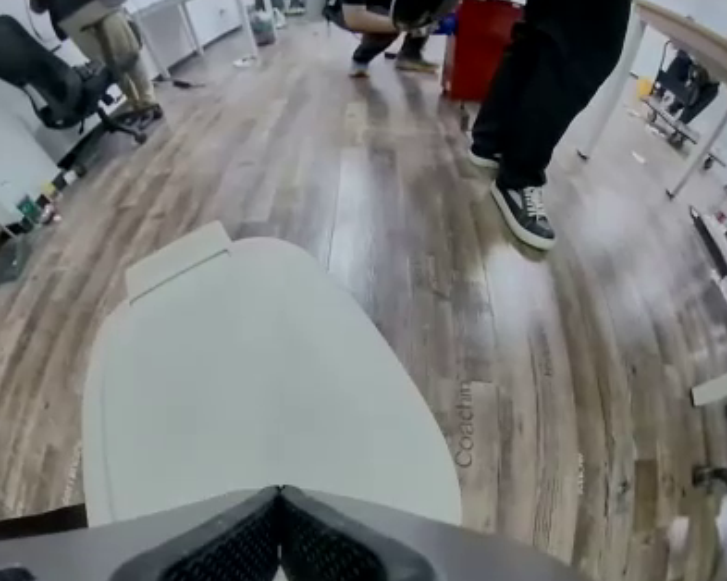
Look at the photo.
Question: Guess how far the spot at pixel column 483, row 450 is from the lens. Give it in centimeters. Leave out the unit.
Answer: 49.4

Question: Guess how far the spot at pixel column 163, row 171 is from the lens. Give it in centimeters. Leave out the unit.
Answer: 101.6

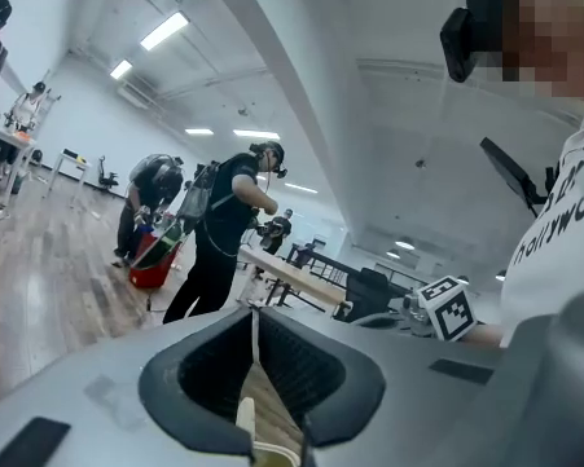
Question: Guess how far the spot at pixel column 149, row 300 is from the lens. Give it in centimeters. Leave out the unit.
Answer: 139.1

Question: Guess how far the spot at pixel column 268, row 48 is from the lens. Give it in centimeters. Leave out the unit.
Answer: 101.4

